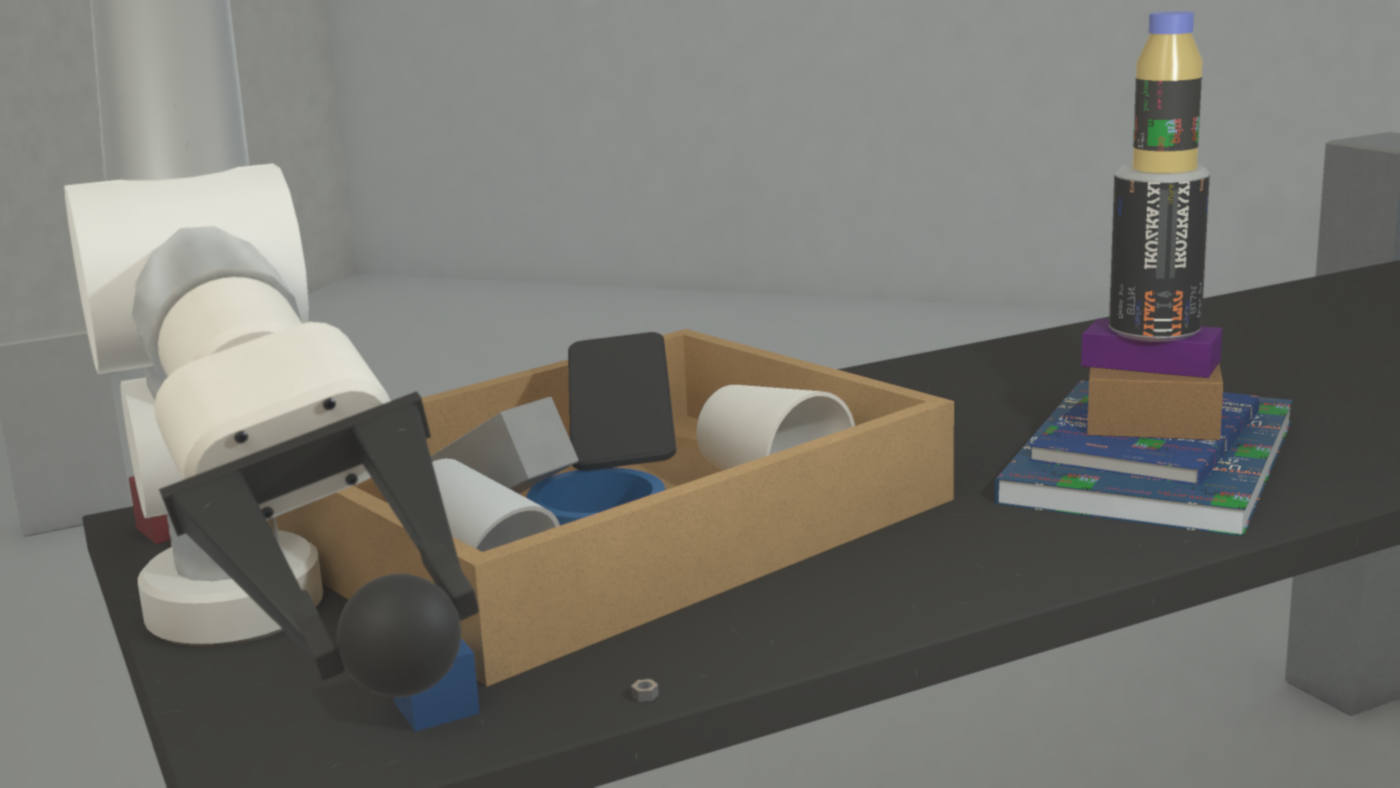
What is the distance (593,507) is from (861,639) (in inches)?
9.42

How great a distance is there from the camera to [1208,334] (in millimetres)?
1143

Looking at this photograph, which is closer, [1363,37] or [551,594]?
[551,594]

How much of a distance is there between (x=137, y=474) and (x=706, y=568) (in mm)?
354

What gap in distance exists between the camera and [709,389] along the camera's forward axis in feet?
4.273

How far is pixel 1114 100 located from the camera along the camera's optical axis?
4.187 meters

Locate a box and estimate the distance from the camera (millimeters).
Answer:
(1151, 354), 1144 millimeters

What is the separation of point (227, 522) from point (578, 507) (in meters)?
0.535

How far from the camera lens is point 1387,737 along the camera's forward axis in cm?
214.9

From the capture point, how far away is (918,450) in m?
1.095

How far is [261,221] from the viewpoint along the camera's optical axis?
68.9cm

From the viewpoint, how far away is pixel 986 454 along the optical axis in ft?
3.998

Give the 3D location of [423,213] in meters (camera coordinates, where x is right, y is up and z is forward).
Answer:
(-0.901, 0.588, 5.081)

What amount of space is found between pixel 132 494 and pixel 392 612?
0.720m

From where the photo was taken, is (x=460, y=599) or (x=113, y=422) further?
(x=113, y=422)

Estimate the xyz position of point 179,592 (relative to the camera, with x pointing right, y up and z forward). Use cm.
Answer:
(-31.7, -12.1, 94.9)

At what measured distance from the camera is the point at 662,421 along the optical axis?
3.607ft

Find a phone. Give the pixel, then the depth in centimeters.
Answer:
(620, 401), 112.3 centimeters

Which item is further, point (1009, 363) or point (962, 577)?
point (1009, 363)
